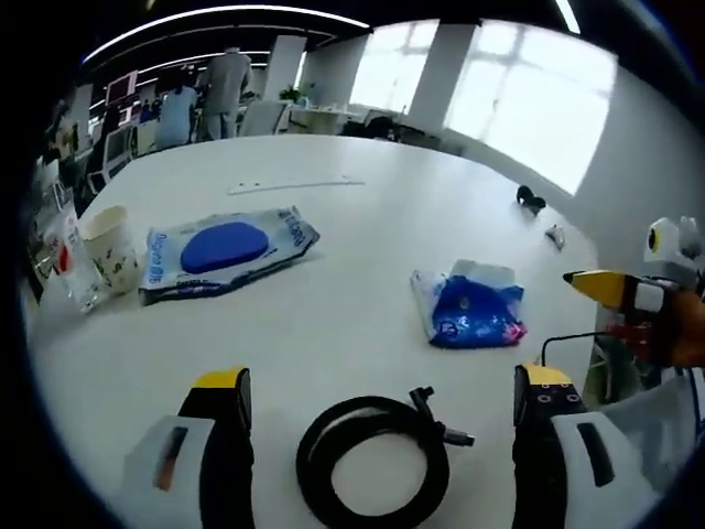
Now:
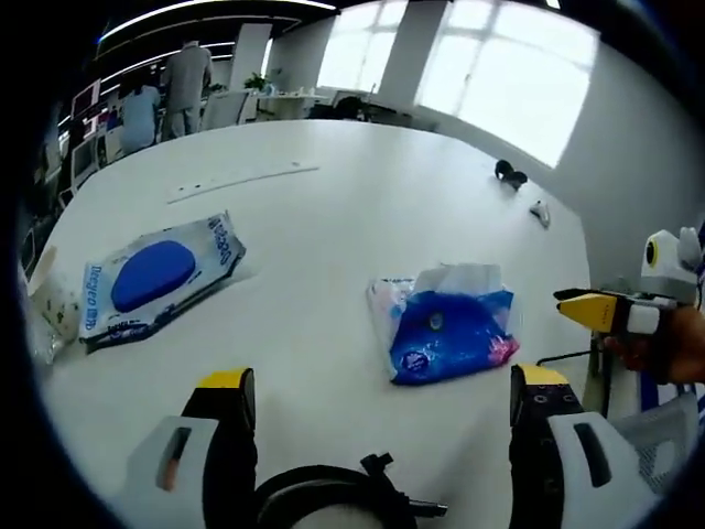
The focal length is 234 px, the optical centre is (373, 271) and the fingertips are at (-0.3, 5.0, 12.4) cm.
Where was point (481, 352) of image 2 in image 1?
[498, 331]
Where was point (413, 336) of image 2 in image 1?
[447, 311]
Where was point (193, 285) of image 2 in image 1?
[269, 259]
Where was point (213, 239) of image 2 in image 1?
[285, 226]
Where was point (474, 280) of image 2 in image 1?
[493, 276]
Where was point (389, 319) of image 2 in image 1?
[431, 296]
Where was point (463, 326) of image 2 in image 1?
[484, 310]
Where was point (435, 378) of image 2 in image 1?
[462, 345]
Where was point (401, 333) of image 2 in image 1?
[439, 306]
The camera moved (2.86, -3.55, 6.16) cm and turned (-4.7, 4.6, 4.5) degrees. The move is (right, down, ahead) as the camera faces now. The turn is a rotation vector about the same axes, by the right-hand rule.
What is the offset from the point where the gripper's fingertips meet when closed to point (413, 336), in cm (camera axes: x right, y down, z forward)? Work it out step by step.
In image 1: (447, 311)
Lens distortion: small
Corrected for the turn = (447, 311) rotated by (4.7, -4.6, -4.5) degrees = (428, 286)
Parallax in y = 286 − 336 = -50 px
Pixels from centre = 286 − 271 = 15 px
Depth = (focal length × move down − pixels from centre × move ahead) / parallax = (234 × (-3.55) − 15 × 6.16) / (-50) = (-830.7 − 92.4) / (-50) = -923.1 / (-50) = 18.5 cm
Right of the camera ≈ 3.3 cm
Down from the camera ≈ 5.4 cm
From the fingertips = (right, down, depth) − fingertips = (3.3, 5.4, 18.5) − (-0.3, 5.0, 12.4) = (3.6, 0.4, 6.1) cm
Between the fingers? no
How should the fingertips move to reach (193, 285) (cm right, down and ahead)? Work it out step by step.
In image 1: (269, 259)
Lens distortion: too large to triangulate
Depth by eye ≈ 16.4 cm
Right of the camera ≈ -16.3 cm
Down from the camera ≈ 1.3 cm
From the fingertips = (right, down, depth) − fingertips = (-16.3, 1.3, 16.4) − (-0.3, 5.0, 12.4) = (-16.0, -3.7, 4.0) cm
Between the fingers? no
